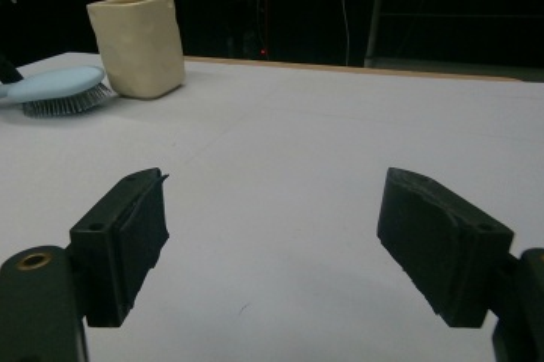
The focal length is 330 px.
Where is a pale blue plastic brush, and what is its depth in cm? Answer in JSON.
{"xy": [61, 92], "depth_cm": 36.2}
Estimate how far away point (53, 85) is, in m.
0.363
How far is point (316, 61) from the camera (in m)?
1.638
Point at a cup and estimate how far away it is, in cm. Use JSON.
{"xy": [133, 24], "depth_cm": 35.3}
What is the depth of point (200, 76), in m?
0.481
